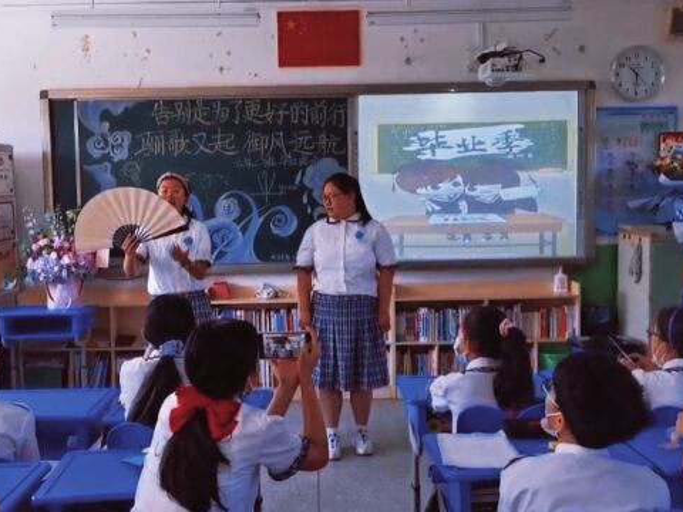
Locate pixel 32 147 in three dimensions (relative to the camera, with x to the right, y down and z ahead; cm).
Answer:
(-215, -76, 577)

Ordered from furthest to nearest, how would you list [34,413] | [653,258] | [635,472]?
1. [653,258]
2. [34,413]
3. [635,472]

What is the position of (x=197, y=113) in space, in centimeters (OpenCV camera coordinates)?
(-100, -99, 577)

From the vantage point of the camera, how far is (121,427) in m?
2.55

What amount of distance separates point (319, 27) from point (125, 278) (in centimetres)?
220

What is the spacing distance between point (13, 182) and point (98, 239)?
6.00ft

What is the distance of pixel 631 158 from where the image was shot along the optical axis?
5979mm

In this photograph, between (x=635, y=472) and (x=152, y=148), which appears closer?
(x=635, y=472)

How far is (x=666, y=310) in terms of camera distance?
3.19 m

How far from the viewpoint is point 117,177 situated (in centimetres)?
578

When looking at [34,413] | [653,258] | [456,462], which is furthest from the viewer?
[653,258]

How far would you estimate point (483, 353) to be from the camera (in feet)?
10.3

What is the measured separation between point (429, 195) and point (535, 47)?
1.26 m

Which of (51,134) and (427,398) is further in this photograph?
(51,134)

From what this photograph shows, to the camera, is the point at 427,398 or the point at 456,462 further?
the point at 427,398

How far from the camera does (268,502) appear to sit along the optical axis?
153 inches

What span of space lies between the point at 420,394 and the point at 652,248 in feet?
9.65

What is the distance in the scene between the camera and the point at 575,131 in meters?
5.94

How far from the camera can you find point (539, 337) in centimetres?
587

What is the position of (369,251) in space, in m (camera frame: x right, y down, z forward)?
(0.14, -0.03, 4.36)

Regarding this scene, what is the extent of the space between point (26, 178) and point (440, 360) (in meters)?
3.15

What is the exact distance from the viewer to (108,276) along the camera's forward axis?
5.86 meters

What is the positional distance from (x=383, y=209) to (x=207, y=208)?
1.24 metres
